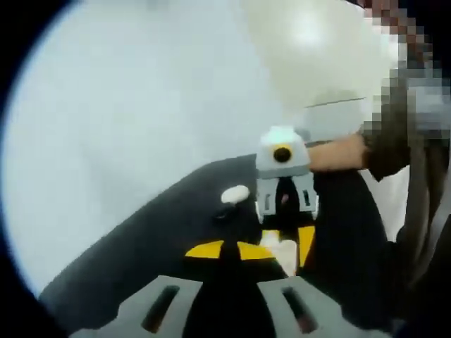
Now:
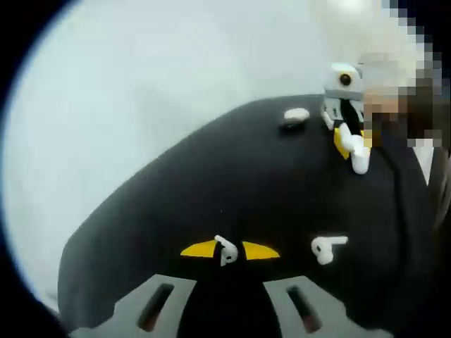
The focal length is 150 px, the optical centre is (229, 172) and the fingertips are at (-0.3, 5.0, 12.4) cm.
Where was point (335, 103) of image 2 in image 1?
[271, 187]
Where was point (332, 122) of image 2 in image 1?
[261, 217]
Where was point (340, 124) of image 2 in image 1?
[269, 219]
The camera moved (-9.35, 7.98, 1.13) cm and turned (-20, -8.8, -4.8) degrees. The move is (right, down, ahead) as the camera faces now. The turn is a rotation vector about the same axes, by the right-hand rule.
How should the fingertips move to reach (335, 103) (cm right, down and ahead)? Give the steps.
Match in image 1: (271, 187)
Lens distortion: too large to triangulate
Estimated depth ~ 19.6 cm
Right of the camera ~ 19.0 cm
Down from the camera ~ -12.3 cm
Offset = (right, down, depth) - fingertips = (19.0, -12.3, 19.6) - (-0.3, 5.0, 12.4) = (19.3, -17.3, 7.2) cm
Between the fingers? no
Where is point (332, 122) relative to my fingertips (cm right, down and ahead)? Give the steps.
Match in image 1: (261, 217)
Lens distortion: too large to triangulate
Estimated depth ~ 19.2 cm
Right of the camera ~ 16.8 cm
Down from the camera ~ -8.3 cm
Offset = (right, down, depth) - fingertips = (16.8, -8.3, 19.2) - (-0.3, 5.0, 12.4) = (17.1, -13.3, 6.8) cm
Between the fingers? no
